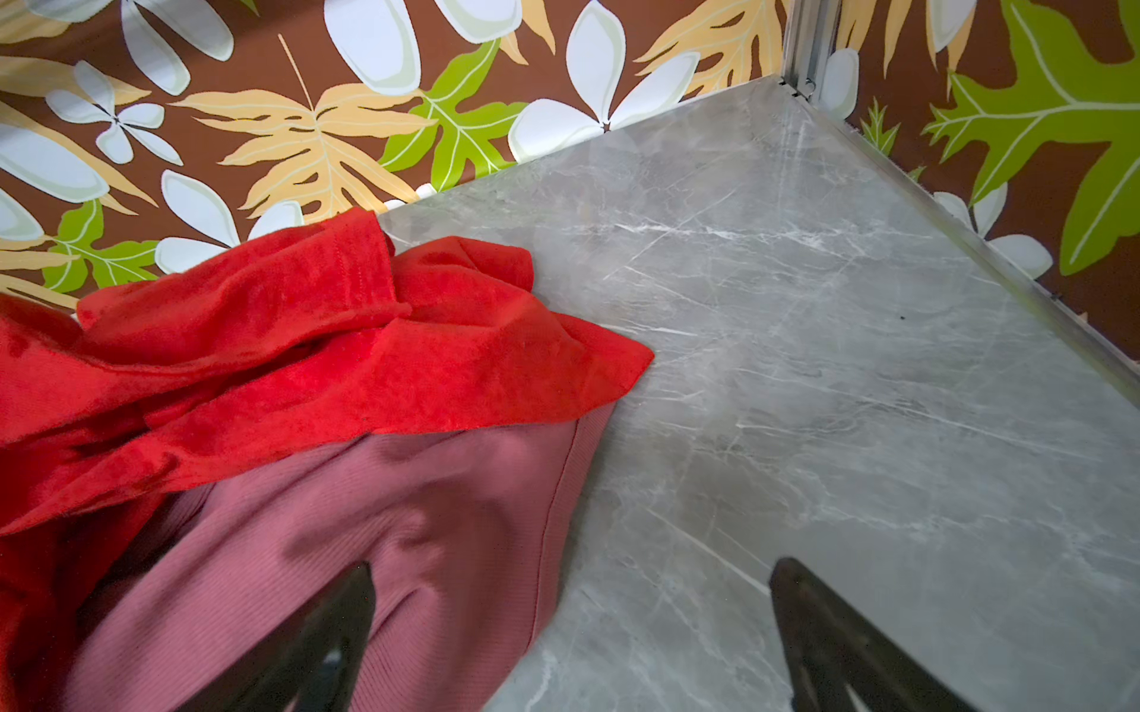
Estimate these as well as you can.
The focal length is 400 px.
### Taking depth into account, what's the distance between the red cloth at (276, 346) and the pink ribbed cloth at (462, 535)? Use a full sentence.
A string stretched from the red cloth at (276, 346) to the pink ribbed cloth at (462, 535) would measure 9.5 centimetres.

